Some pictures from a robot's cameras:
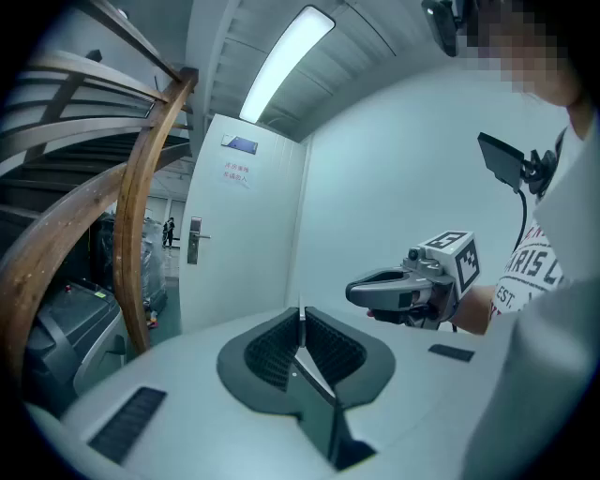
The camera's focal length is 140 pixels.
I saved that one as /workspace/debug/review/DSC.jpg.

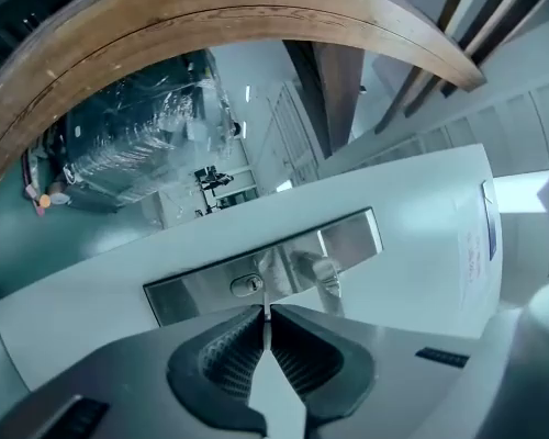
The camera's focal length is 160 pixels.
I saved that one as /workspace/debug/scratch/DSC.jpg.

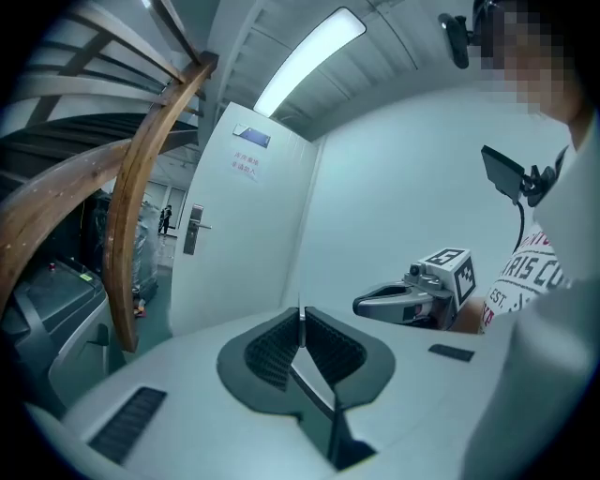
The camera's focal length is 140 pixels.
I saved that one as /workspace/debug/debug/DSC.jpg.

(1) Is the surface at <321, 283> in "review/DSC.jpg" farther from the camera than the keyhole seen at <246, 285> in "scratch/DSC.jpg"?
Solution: Yes.
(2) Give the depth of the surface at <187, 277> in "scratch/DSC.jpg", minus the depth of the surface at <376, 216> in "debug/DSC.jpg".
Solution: -56.2 centimetres.
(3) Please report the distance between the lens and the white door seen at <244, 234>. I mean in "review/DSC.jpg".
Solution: 107.8 centimetres.
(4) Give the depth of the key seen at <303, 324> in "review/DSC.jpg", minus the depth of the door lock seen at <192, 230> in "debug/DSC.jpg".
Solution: -73.0 centimetres.
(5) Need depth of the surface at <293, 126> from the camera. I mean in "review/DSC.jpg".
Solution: 154.9 centimetres.
